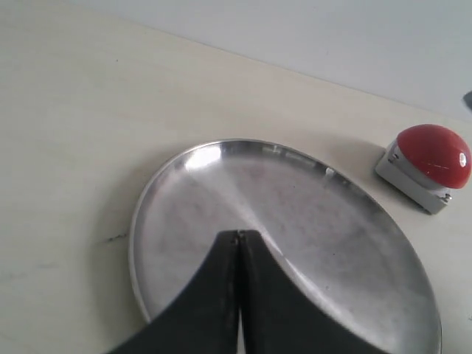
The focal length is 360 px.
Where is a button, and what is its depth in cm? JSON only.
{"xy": [435, 155], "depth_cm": 38.9}
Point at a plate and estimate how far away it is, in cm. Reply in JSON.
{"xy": [310, 214], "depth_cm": 35.2}
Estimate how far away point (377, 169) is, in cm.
44.0
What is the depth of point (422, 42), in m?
0.532
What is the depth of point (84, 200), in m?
0.283
